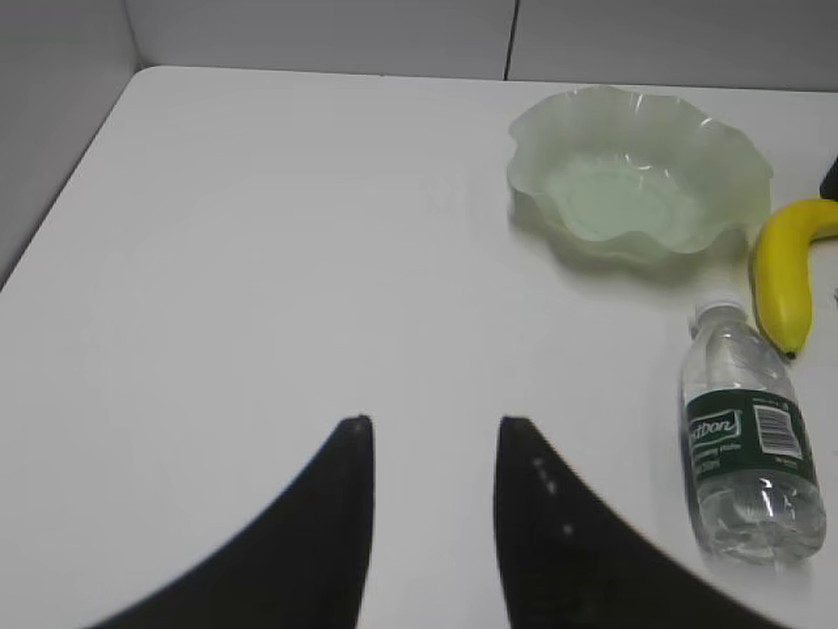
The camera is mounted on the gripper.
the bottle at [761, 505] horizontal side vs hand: right
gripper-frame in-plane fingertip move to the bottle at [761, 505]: right by 168 mm, down by 144 mm
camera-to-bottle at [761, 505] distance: 325 mm
